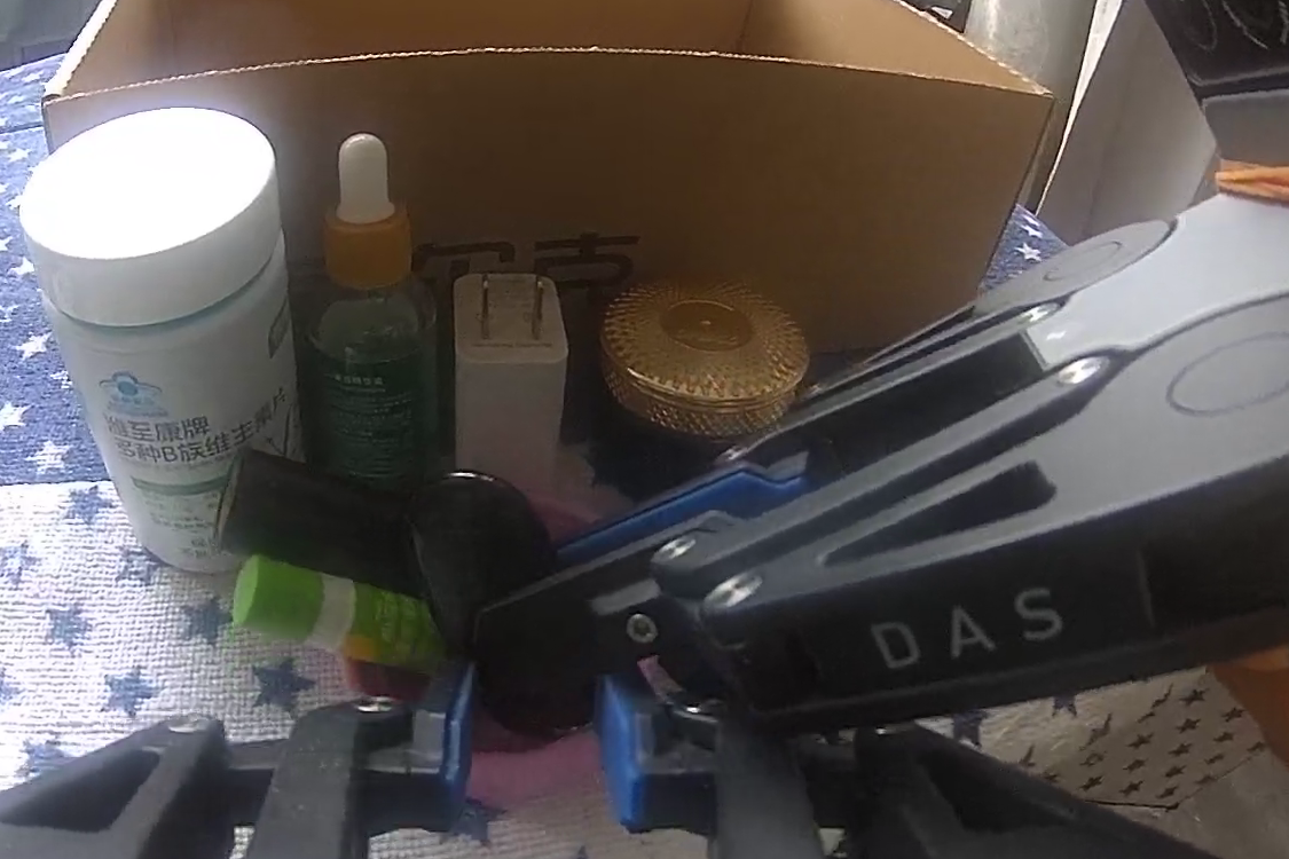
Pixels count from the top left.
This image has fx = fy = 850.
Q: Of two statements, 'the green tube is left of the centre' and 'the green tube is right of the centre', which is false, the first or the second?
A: the second
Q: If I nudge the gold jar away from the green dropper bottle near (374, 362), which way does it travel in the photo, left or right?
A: right
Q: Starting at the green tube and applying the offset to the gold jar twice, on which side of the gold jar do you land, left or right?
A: right
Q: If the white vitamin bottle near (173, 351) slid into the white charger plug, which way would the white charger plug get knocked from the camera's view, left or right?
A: right
